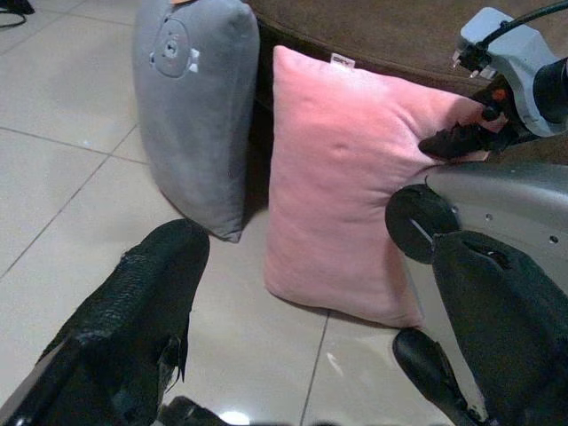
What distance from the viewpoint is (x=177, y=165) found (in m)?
0.581

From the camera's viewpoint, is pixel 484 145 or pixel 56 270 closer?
pixel 484 145

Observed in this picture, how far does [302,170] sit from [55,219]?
0.559 meters

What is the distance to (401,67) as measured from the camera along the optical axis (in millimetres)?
422

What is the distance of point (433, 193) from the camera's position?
14.54 inches

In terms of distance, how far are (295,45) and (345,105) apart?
0.434 feet

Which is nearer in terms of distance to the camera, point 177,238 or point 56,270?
point 177,238

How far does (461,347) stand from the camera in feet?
0.291

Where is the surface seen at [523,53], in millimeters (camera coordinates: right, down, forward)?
(180, -124, 279)

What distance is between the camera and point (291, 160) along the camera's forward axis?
0.459 metres

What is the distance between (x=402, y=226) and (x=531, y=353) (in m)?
0.339

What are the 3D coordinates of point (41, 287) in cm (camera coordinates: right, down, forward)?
(-43.8, 12.9, 63.4)

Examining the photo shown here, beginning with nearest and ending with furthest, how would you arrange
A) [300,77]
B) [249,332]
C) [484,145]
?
[484,145] < [300,77] < [249,332]

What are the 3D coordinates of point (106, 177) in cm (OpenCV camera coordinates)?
(-40.3, -8.1, 79.2)

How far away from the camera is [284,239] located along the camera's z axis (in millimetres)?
541

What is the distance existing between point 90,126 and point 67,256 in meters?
0.370

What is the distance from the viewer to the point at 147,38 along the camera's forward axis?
496 millimetres

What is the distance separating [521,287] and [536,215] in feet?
0.821

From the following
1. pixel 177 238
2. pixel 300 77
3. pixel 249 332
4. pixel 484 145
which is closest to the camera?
pixel 177 238

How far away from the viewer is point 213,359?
595 mm

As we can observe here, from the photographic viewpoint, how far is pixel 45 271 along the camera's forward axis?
65.4cm

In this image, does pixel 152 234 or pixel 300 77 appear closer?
pixel 152 234

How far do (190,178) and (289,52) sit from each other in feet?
0.868
